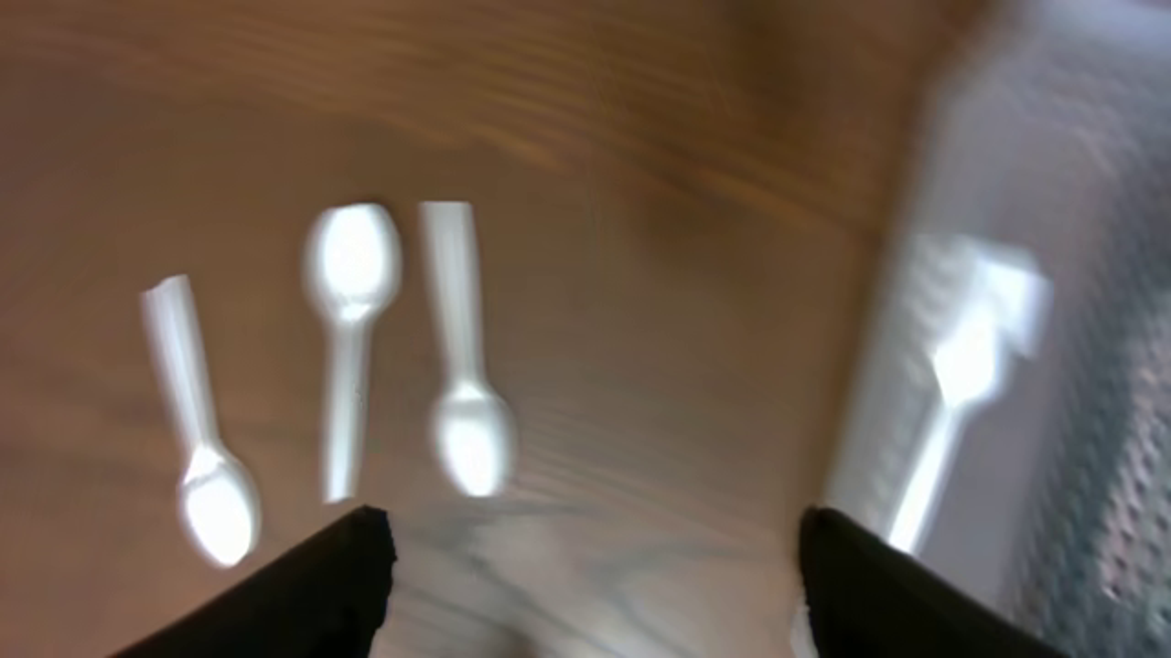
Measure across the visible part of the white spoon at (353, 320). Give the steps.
Physical span ≈ 16.5 cm
Opposite edges: (353, 205), (353, 494)
Span in pixels = 494 - 205 = 289 px
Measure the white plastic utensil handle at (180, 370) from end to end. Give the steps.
Physical span ≈ 9.9 cm
Opposite edges: (162, 282), (197, 447)
Span in pixels = √((197 - 162)² + (447 - 282)²) = 169 px
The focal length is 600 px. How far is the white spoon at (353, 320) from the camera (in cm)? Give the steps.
Depth = focal length × physical span / span in pixels = 600 × 16.5 / 289 = 34.3 cm
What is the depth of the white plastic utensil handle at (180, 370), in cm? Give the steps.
Depth = focal length × physical span / span in pixels = 600 × 9.9 / 169 = 35.1 cm
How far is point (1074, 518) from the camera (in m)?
0.295
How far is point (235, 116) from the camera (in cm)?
34.6
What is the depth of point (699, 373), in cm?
33.1
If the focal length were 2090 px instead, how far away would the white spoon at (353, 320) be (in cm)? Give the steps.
Depth = focal length × physical span / span in pixels = 2090 × 16.5 / 289 = 119.3 cm
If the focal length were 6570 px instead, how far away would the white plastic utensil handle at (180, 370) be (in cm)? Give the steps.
Depth = focal length × physical span / span in pixels = 6570 × 9.9 / 169 = 384.9 cm
